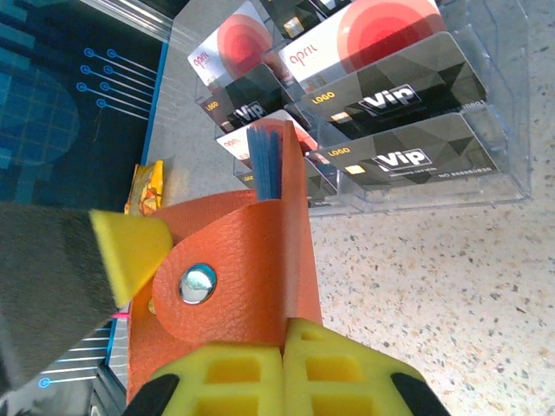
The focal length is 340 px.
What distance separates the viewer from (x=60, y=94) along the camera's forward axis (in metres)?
0.64

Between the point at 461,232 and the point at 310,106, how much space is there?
11.3 cm

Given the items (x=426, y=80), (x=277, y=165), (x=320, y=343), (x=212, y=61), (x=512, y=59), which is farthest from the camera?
(x=212, y=61)

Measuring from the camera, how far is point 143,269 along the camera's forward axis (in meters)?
0.12

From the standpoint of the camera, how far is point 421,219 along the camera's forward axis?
208 mm

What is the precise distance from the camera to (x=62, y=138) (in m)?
0.64

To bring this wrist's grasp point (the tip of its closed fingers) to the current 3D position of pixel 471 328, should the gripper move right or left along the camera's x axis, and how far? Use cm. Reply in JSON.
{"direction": "right", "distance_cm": 9.9}

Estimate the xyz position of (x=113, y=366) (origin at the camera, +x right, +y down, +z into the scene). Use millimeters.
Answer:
(-295, 275, 598)

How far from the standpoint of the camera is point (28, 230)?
102 millimetres

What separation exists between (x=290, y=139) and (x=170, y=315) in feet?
0.21

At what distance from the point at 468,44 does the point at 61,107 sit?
0.71 m

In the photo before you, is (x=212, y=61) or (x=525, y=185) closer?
(x=525, y=185)

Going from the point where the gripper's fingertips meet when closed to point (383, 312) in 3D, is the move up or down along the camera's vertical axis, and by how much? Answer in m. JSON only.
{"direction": "down", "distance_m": 0.030}

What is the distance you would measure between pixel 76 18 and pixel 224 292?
0.80m

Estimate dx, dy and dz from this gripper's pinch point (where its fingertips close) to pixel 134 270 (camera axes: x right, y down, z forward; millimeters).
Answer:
(-53, -13, 28)

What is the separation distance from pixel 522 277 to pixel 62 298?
0.639 feet

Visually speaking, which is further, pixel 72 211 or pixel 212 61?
pixel 212 61

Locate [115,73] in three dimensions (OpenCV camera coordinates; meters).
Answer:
(-0.341, -0.289, 0.703)

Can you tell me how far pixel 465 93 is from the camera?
161 millimetres

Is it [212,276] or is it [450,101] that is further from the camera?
[450,101]

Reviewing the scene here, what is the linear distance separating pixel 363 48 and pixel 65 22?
71.6 centimetres

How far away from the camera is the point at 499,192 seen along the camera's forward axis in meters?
0.18

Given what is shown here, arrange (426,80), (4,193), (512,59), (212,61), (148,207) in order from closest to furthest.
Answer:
(426,80)
(512,59)
(212,61)
(148,207)
(4,193)

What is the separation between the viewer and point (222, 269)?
0.252 feet

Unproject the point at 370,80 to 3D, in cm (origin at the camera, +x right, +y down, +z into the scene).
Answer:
(4.6, -6.6, 17.0)

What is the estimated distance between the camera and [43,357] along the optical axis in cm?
10.3

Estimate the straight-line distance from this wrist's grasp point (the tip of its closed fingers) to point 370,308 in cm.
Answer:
14.7
